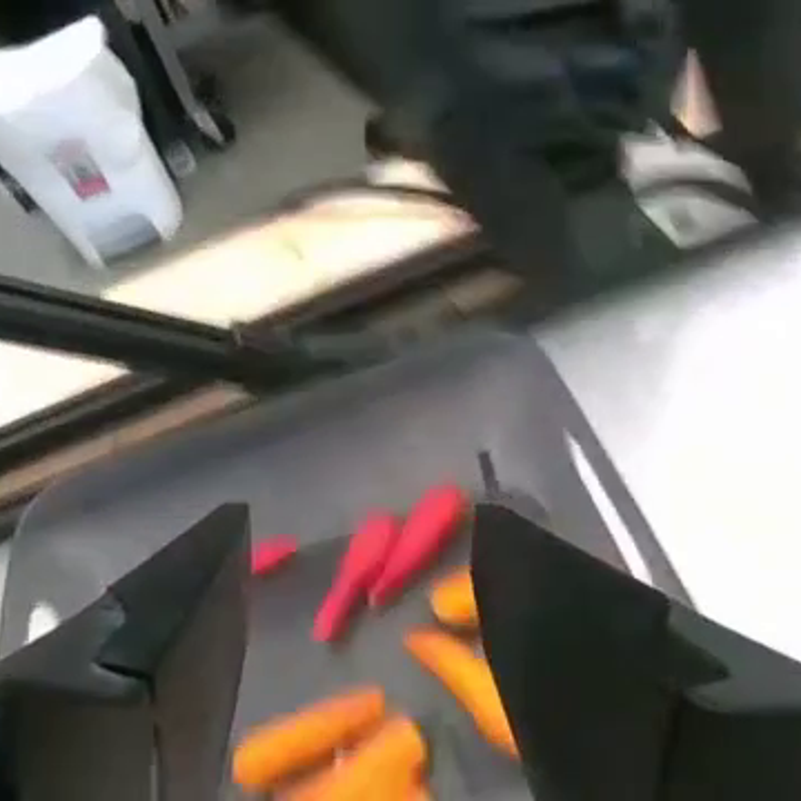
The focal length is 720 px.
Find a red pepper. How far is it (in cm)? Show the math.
Pixel: (377, 532)
Edges: (323, 640), (387, 513)
Span in the image = sqrt((387 - 323)^2 + (640 - 513)^2) = 142 px
Real span: about 5.6 cm
Depth = focal length * real span / span in the image = 720 * 5.6 / 142 = 28.4 cm
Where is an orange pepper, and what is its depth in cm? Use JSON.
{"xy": [288, 744], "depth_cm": 24.3}
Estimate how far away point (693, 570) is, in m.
0.25
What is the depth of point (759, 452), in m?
0.27
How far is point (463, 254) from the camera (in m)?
0.36
